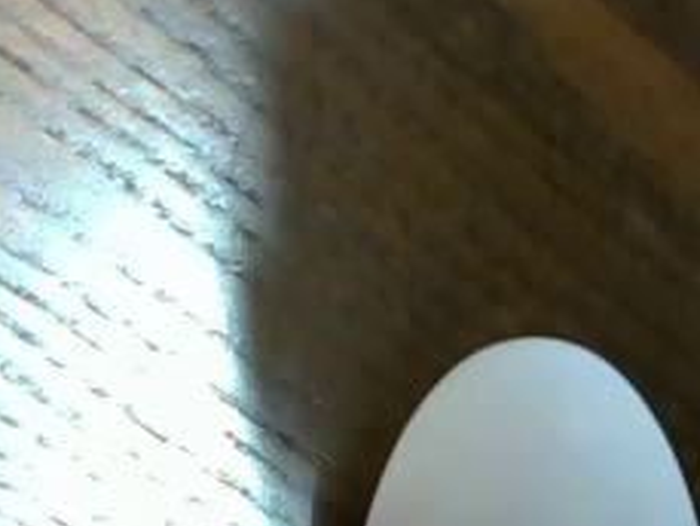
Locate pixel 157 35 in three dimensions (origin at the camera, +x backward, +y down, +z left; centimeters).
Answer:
(-8.3, -1.8, 1.5)

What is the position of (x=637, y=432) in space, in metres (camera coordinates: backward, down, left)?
(-0.085, 0.015, -0.026)

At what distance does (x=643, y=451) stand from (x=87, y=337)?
0.166ft

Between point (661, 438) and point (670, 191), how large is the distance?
0.88 inches

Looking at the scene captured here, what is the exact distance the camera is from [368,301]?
0.290 ft

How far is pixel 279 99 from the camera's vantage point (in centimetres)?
8.4

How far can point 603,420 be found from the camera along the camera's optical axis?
0.085 meters

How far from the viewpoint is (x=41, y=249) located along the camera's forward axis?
0.091 metres

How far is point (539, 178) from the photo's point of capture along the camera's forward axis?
0.270 ft

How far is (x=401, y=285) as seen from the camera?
0.287 ft

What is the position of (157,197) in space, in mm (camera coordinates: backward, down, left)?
(-88, -6, 16)

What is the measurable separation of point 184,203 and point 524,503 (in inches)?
1.54

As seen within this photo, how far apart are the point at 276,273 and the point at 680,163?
36mm

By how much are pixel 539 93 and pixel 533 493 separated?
3.5 centimetres

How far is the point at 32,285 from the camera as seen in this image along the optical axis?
0.093 m

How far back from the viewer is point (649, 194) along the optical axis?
81 mm

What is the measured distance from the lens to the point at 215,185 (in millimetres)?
87

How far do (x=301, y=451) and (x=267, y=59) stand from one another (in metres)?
0.036
